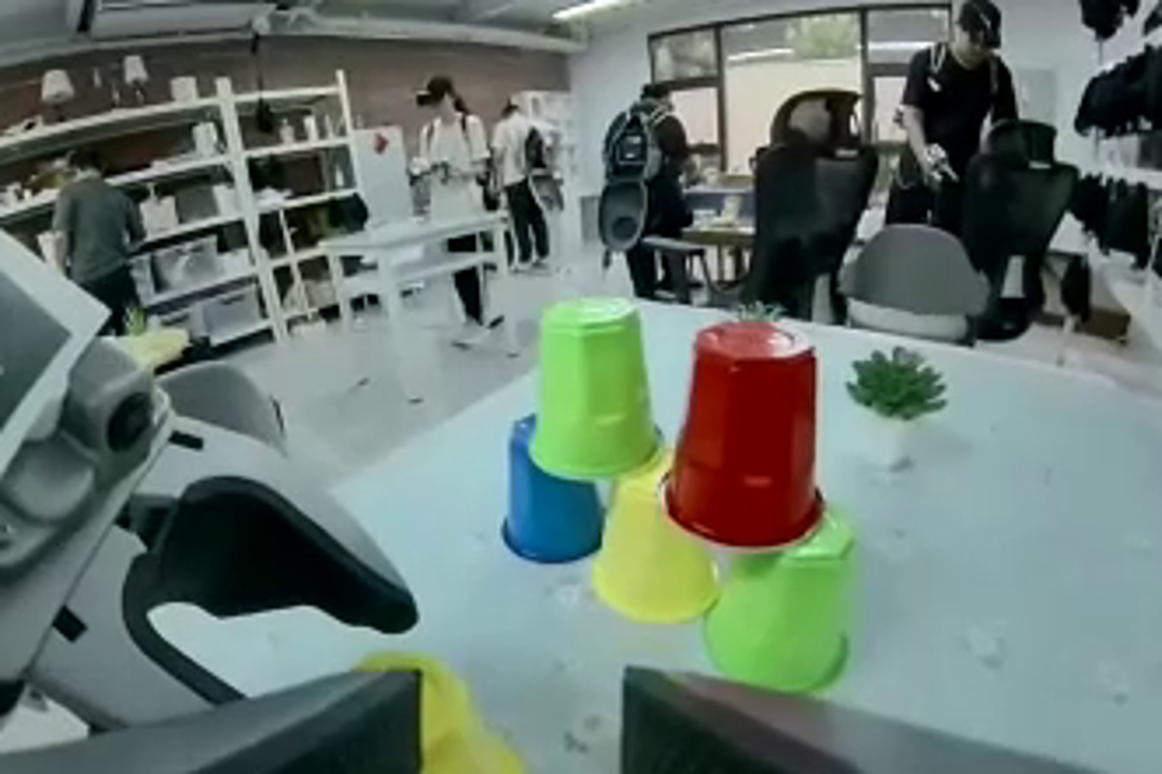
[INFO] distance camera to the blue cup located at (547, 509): 306 mm.
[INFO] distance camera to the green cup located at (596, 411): 247 mm.
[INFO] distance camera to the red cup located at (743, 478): 192 mm.
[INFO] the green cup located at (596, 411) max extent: 86 mm.
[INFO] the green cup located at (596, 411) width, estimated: 51 mm.
